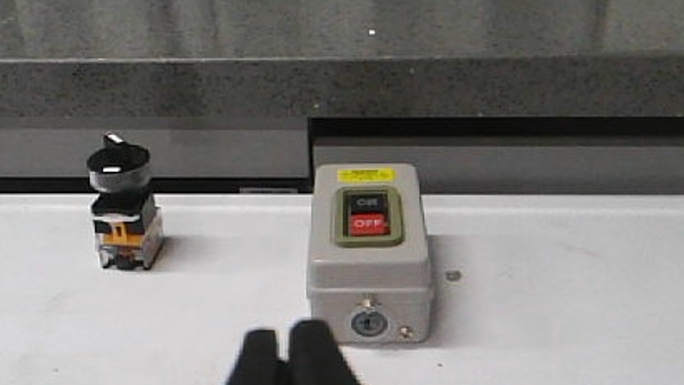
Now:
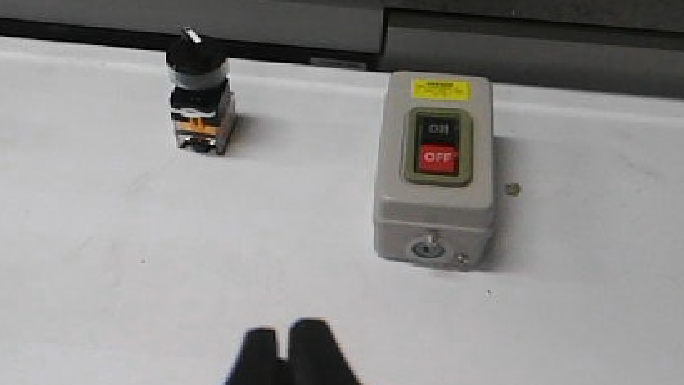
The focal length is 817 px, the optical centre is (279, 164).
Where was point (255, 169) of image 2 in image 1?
[184, 279]
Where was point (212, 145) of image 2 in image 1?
[138, 261]
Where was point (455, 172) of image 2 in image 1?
[386, 233]
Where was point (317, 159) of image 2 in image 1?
[249, 266]
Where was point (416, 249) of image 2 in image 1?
[357, 324]
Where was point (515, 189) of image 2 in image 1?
[455, 275]
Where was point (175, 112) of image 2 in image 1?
[97, 220]
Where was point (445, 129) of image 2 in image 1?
[373, 201]
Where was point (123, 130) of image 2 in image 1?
[44, 257]
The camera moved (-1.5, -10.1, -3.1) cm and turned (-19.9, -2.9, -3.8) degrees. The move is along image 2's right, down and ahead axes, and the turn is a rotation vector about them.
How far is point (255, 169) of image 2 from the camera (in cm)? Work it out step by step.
Same point in image 1: (184, 279)
Lens distortion: small
Corrected for the turn = (184, 279) rotated by (19.9, 2.9, 3.8) degrees = (227, -13)
Disparity in y = -13 − 169 = -182 px
Pixels from centre = -13 − 164 = -177 px
Depth = (focal length × move down − pixels from centre × move ahead) ÷ disparity = (817 × (-10.1) − (-177) × (-3.1)) ÷ (-182) = (-8251.7 − 548.7) ÷ (-182) = -8800.4 ÷ (-182) = 48.4 cm
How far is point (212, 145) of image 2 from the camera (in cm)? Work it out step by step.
Same point in image 1: (138, 261)
Lens distortion: small
Corrected for the turn = (138, 261) rotated by (19.9, 2.9, 3.8) degrees = (181, -35)
Disparity in y = -35 − 145 = -180 px
Pixels from centre = -35 − 164 = -199 px
Depth = (focal length × move down − pixels from centre × move ahead) ÷ disparity = (817 × (-10.1) − (-199) × (-3.1)) ÷ (-180) = (-8251.7 − 616.9) ÷ (-180) = -8868.6 ÷ (-180) = 49.3 cm
